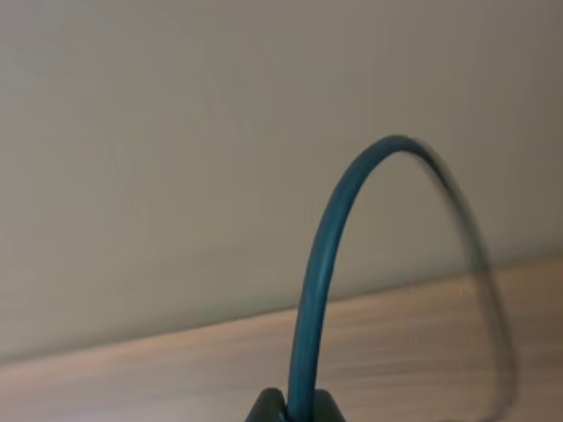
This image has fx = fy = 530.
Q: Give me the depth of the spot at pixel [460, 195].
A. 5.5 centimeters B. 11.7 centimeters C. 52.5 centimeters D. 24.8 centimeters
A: C.
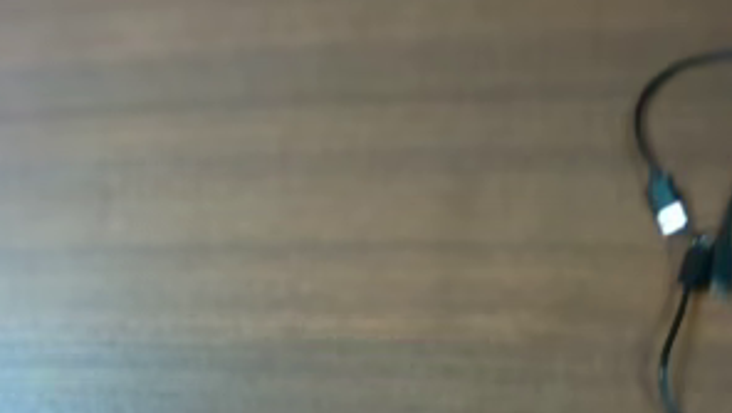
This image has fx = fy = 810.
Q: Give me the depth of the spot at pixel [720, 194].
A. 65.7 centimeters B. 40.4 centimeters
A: B.
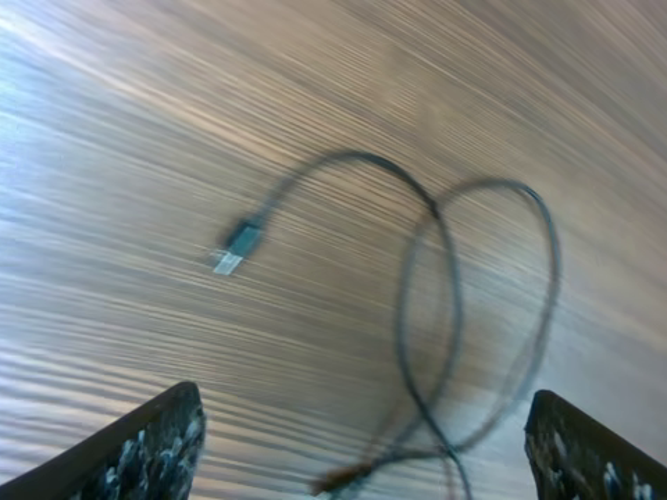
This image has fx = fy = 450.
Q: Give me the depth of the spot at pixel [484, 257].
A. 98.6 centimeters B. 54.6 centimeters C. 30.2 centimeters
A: C.
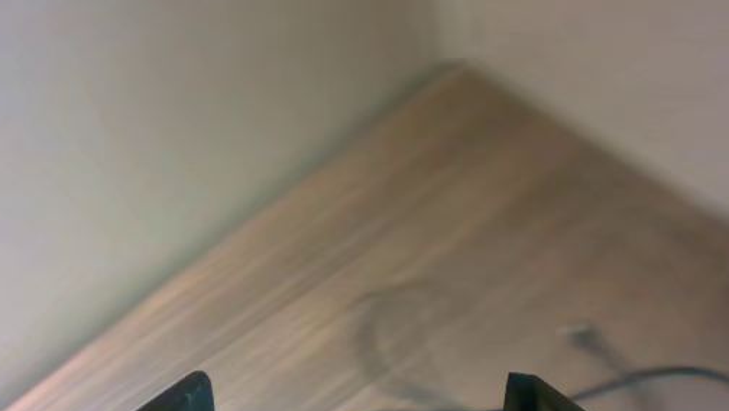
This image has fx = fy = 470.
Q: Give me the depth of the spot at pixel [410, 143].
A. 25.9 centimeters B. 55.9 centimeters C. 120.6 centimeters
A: B.
